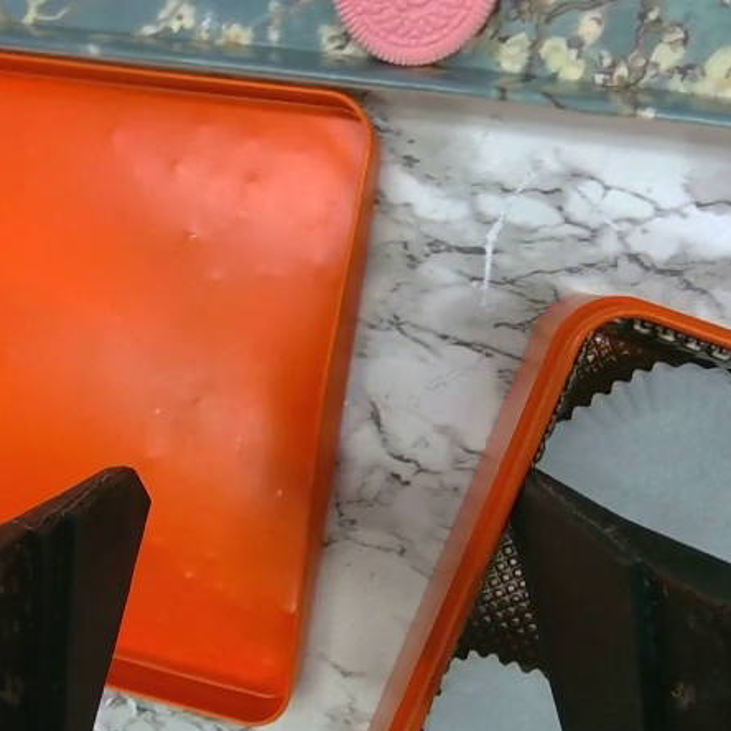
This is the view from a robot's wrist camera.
Operator: Suppose the picture is rotated 270 degrees clockwise. Is the orange lid located at (86, 267) then in the top or bottom half?
Robot: Bottom.
Operator: Which direction, left or right as seen in the image, should the orange lid located at (86, 267) be nudged to get it farther from the pink cookie located at (400, 32)?
Robot: Left.
Operator: Cropping slivers off the image's upper edge, which object is lost sooner, the pink cookie located at (400, 32) or the orange lid located at (86, 267)?
Robot: The pink cookie.
Operator: With scissors working up from the picture's bottom, which of the orange lid located at (86, 267) or the pink cookie located at (400, 32) do they reach first?
Robot: The orange lid.
